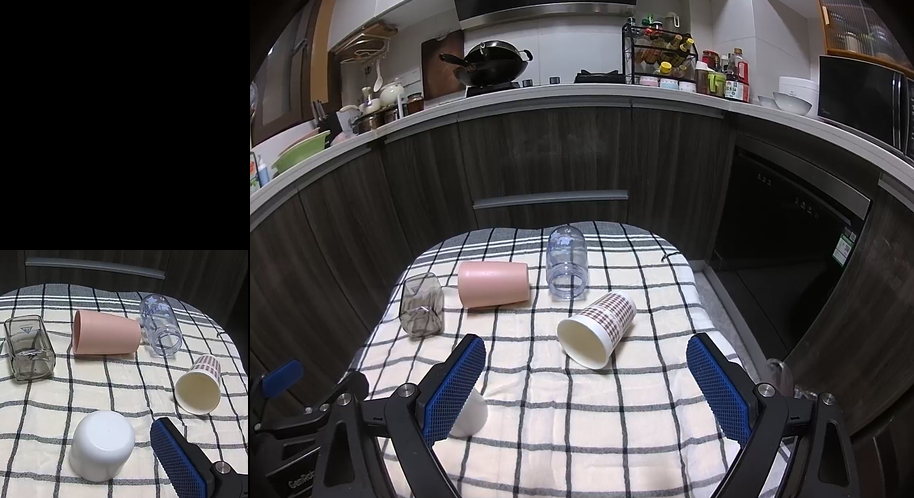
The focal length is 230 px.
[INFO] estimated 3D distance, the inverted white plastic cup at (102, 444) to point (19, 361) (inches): 6.3
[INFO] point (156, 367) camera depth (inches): 16.0
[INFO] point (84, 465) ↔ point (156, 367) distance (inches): 9.2
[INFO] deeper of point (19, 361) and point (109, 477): point (19, 361)
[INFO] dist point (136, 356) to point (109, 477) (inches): 9.0
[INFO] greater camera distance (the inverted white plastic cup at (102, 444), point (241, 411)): point (241, 411)
